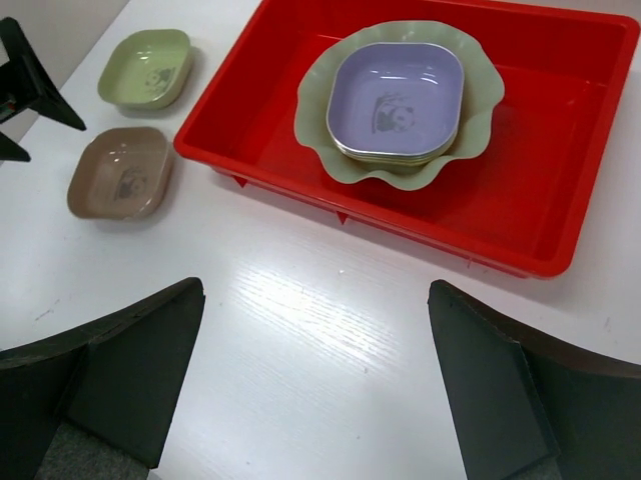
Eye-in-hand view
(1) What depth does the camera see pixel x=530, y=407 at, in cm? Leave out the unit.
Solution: 7.3
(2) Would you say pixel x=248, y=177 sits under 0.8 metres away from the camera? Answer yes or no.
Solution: Yes
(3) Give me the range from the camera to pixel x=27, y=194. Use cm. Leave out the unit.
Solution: 59.9
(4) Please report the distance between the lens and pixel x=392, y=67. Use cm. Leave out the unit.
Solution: 46.6
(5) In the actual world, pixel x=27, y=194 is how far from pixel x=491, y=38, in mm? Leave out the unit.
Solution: 692
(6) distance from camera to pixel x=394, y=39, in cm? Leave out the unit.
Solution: 46.4
